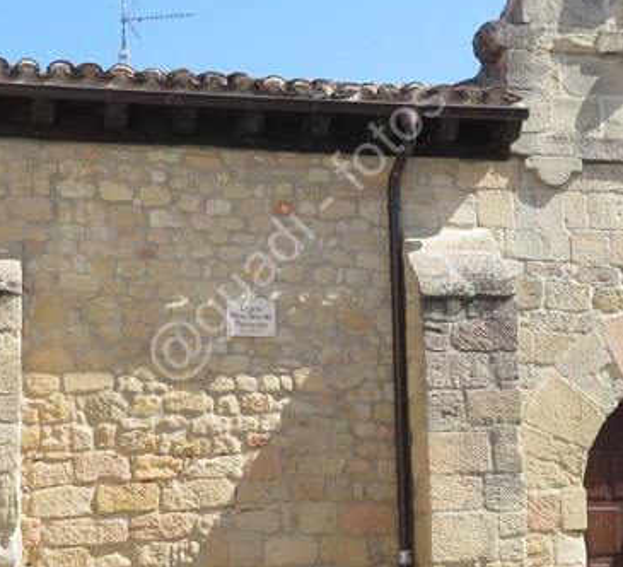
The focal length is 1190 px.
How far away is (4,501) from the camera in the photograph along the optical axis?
673 cm

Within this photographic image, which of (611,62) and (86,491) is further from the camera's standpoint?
(611,62)

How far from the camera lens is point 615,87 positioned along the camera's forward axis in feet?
27.9

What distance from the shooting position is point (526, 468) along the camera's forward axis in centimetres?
785

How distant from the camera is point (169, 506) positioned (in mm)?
7370

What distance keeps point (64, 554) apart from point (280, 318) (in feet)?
6.55

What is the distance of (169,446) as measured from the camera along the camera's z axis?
24.3 ft

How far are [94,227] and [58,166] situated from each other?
0.45 metres

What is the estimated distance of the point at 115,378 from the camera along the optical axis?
7.40 meters

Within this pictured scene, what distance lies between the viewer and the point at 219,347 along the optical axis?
7.60 m

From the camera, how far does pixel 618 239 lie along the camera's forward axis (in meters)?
8.29

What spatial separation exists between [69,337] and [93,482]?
0.91 metres

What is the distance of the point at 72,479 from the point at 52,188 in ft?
5.98

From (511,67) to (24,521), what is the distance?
14.6 feet

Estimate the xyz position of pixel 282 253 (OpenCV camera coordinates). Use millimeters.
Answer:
(-193, -198, 7824)

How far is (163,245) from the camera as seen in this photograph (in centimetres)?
761

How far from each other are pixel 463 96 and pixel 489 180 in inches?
25.5

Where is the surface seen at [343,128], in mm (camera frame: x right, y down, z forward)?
(217, -1039, 7965)

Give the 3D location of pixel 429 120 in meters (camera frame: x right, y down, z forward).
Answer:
(0.79, -1.09, 7.94)
